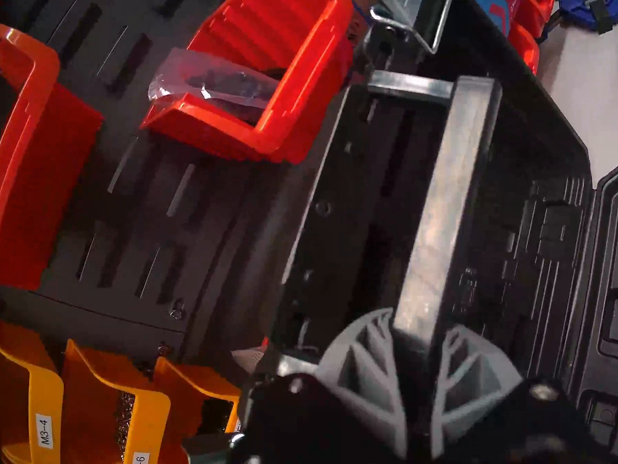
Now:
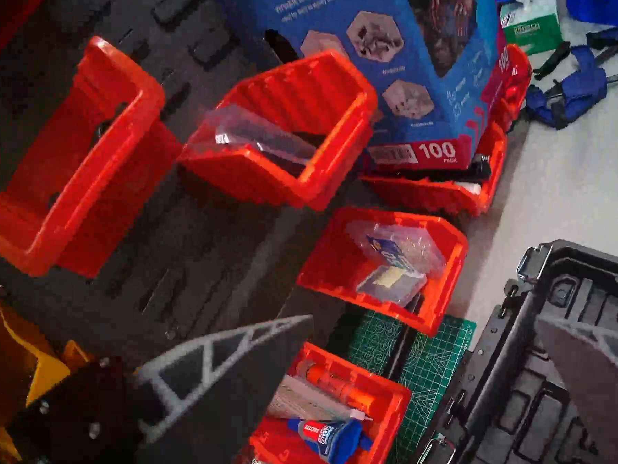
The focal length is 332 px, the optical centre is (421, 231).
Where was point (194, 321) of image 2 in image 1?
[200, 297]
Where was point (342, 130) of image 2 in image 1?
[306, 55]
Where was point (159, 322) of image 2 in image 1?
[160, 304]
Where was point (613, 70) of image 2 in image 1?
out of view
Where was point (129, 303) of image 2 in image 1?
[124, 289]
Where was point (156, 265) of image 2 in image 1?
[146, 244]
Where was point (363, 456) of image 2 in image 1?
hidden
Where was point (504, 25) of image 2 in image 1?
out of view
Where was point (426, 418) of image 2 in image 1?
hidden
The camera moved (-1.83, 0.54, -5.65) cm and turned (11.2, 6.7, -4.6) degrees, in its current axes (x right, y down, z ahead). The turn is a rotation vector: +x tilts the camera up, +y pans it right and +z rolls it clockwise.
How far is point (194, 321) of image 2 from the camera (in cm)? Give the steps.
Match in image 1: (200, 297)
Lens distortion: too large to triangulate
Depth: about 29.9 cm
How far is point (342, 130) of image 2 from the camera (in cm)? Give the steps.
Match in image 1: (306, 55)
Lens distortion: too large to triangulate
Depth: about 23.1 cm
